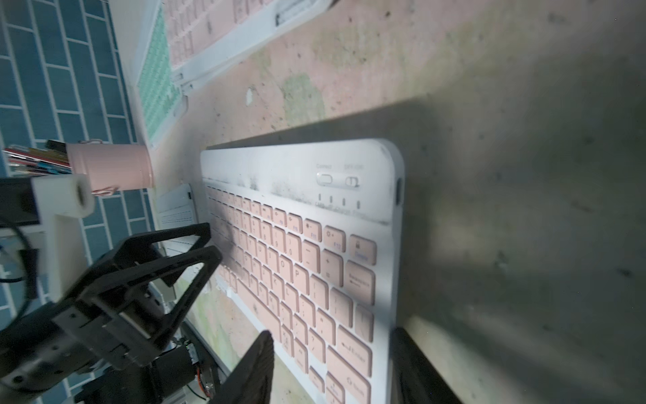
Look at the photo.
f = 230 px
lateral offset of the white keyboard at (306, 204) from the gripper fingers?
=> Left 0.011 m.
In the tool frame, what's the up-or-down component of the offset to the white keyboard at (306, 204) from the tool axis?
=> Up 0.036 m.
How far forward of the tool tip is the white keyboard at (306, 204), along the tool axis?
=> About 0.047 m.
